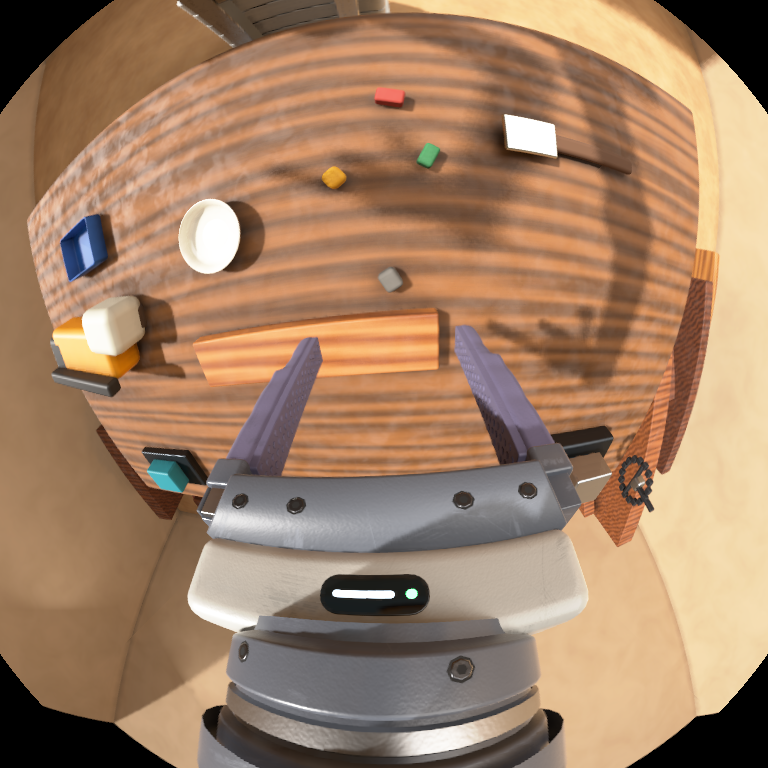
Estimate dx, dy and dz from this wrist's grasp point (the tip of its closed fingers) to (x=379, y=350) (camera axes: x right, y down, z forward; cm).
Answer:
(-0.8, -2.4, 23.8)

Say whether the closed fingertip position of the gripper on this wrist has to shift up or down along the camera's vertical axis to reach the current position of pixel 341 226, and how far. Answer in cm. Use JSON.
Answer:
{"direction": "up", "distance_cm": 18.5}

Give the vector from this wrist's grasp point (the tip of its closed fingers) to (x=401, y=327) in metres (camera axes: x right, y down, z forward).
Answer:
(0.022, -0.053, 0.217)

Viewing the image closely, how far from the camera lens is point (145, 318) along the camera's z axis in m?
0.389

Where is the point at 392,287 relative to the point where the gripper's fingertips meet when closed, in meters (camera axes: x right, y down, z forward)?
(0.009, -0.103, 0.194)

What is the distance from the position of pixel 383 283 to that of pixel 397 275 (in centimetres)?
2.1

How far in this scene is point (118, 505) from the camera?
156.6 centimetres

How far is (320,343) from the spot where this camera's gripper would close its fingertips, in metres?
0.252

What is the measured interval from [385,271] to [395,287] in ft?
0.083

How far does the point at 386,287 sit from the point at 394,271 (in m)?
0.024

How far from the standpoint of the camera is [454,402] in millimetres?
492

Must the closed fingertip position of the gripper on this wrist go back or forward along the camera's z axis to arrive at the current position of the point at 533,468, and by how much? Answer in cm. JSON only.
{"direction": "back", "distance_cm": 10.7}

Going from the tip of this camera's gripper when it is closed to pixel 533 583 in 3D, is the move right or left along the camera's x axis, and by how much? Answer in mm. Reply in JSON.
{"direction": "right", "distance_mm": 25}

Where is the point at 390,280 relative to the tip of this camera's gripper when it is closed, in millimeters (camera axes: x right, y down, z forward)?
(7, -112, 188)

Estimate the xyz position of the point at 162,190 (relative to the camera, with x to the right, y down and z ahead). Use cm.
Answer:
(-35.0, -30.6, 27.3)

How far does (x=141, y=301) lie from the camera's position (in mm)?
376

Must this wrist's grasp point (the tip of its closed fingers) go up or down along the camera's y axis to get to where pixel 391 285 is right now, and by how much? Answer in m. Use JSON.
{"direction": "up", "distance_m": 0.106}

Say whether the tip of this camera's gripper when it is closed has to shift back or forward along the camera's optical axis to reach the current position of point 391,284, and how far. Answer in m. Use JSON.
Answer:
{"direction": "forward", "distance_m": 0.191}

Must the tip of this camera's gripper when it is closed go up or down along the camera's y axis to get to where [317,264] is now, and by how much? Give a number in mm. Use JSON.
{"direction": "up", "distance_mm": 142}

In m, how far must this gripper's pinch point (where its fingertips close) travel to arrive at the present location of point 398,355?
0.243
